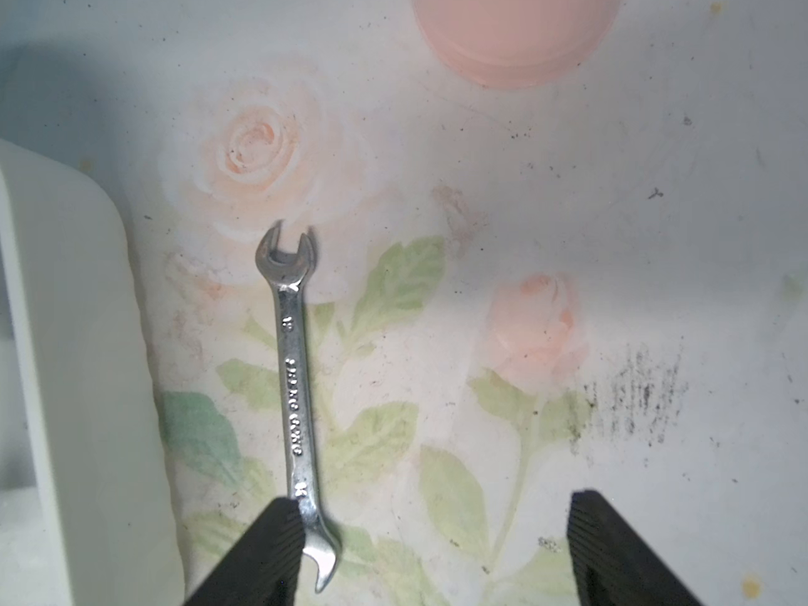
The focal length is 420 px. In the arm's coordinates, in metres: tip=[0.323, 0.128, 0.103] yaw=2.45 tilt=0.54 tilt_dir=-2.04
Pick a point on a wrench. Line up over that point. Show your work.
Wrench: pixel (287, 276)
Spot straight below the gripper: (451, 403)
Offset right in the picture ≈ -0.074 m
Offset up in the picture ≈ 0.052 m
Picture right, in the arm's axes = (cos(yaw), sin(yaw)) = (cos(2.45), sin(2.45)) = (-0.770, 0.638)
Picture up, in the arm's axes = (-sin(yaw), cos(yaw)) = (-0.638, -0.770)
Move = offset right × picture right + offset up × picture up = -0.074 × (-0.770, 0.638) + 0.052 × (-0.638, -0.770) = (0.024, -0.087) m
Target = tip + move = (0.323, 0.128) + (0.024, -0.087) = (0.347, 0.041) m
Length of the move = √(0.024² + (-0.087)²) = 0.090 m
Lined up already (within 0.02 m)? 0.090 ≥ 0.02, so no
